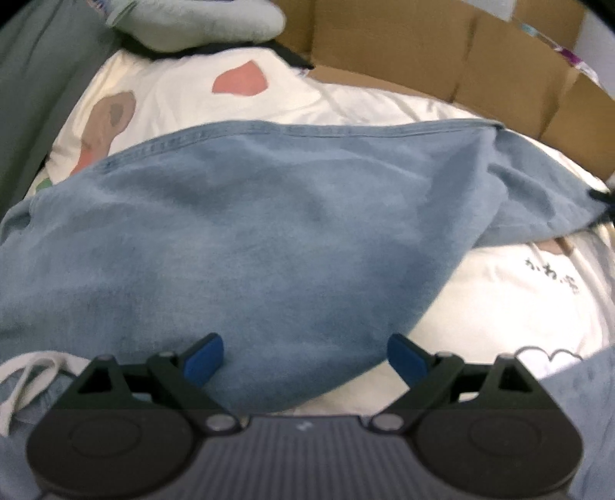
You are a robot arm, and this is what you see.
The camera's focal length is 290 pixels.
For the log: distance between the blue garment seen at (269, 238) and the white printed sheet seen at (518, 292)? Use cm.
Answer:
22.0cm.
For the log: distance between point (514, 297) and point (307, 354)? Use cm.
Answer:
18.5cm.
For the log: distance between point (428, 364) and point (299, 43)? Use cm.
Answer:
59.9cm.
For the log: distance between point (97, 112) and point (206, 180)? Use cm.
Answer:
21.4cm.
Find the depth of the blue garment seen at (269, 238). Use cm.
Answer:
20.7cm.
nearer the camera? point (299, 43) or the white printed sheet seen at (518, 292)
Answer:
The white printed sheet seen at (518, 292).
